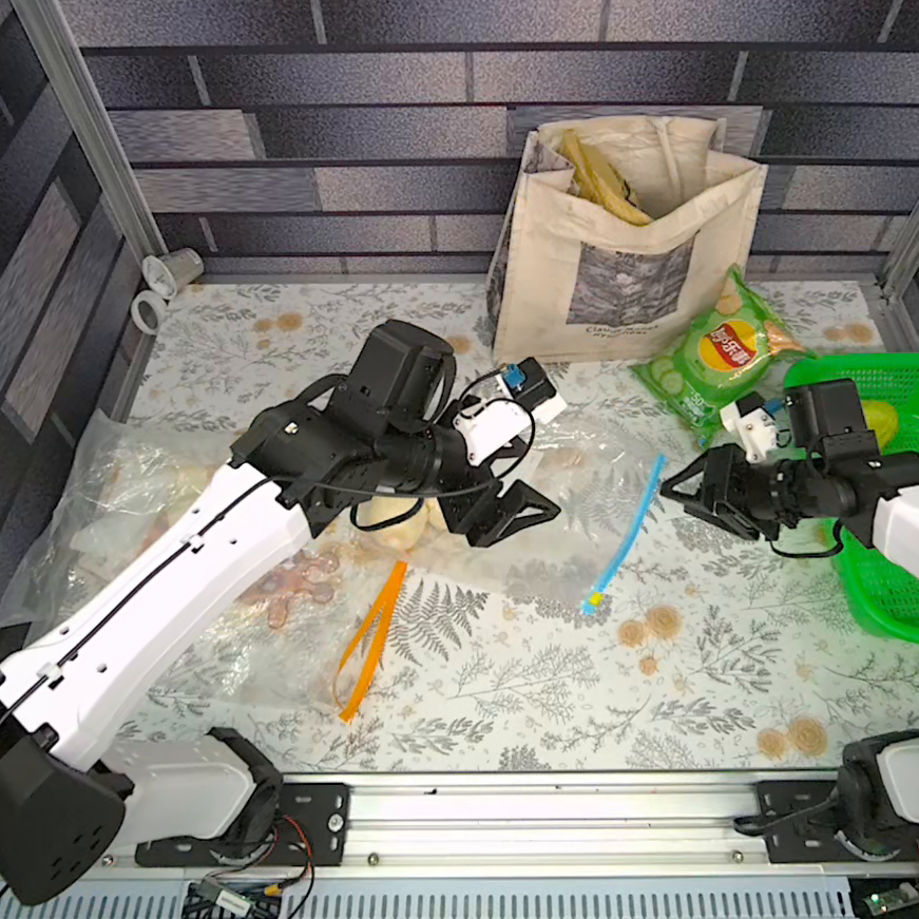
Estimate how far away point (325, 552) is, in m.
0.936
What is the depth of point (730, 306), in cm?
101.9
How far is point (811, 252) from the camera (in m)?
1.256
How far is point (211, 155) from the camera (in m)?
1.093
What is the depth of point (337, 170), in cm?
112.1
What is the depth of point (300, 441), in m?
0.511
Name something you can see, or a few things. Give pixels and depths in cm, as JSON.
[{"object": "beige canvas tote bag", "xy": [573, 284], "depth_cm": 101.0}, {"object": "yellow snack packet in tote", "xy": [598, 179], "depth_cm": 96.7}]
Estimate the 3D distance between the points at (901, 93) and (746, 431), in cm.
56.1
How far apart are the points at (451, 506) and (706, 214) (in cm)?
50.7
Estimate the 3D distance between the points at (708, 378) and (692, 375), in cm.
2.2
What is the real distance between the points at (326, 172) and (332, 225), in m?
0.101
